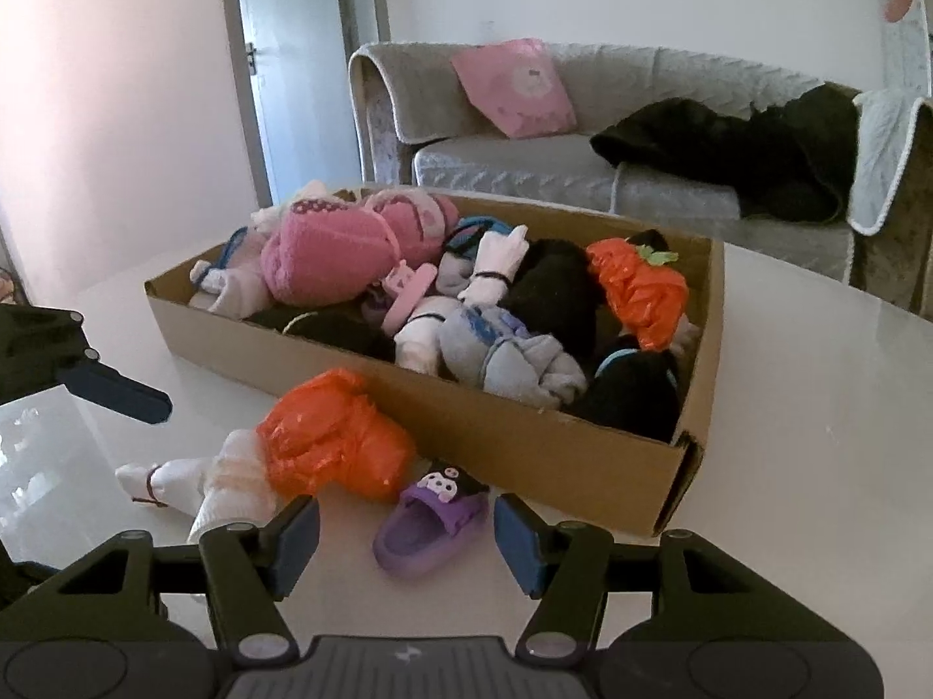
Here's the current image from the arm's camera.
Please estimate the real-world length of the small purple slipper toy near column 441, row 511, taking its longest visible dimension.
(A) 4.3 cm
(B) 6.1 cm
A
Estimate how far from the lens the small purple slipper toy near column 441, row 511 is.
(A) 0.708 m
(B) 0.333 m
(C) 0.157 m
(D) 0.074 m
C
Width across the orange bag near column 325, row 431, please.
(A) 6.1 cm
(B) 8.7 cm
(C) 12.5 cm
A
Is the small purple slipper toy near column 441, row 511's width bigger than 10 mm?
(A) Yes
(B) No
A
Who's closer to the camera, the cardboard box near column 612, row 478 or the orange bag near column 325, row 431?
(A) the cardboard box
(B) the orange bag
A
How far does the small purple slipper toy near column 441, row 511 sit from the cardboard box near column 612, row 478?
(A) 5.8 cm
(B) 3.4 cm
A
